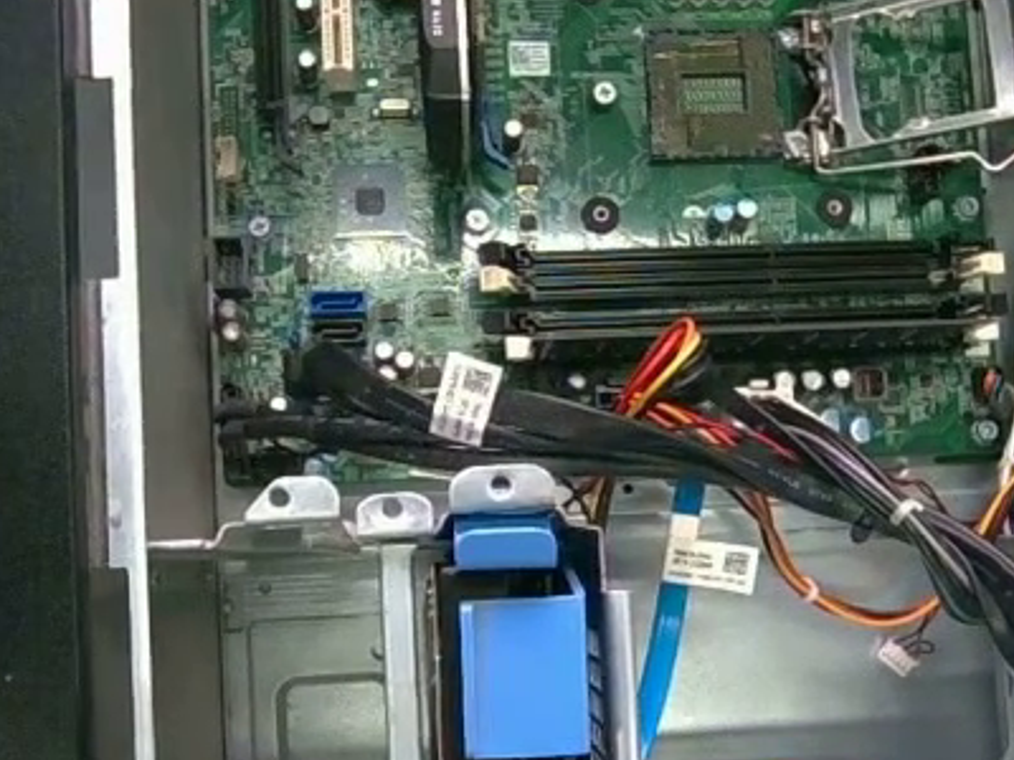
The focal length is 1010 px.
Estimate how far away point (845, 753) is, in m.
0.32
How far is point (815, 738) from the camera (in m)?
0.32
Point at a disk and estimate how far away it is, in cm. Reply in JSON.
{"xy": [520, 677], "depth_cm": 16.5}
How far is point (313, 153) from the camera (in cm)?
30.8
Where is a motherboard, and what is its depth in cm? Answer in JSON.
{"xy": [721, 115], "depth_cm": 31.5}
